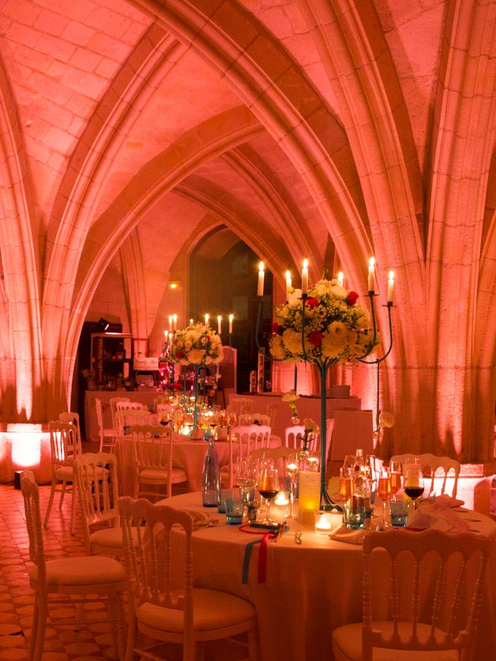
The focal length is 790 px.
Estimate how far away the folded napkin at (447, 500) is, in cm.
396.9
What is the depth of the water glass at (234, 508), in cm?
390.6
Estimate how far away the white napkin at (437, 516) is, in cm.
371.3
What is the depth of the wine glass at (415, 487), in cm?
387.9
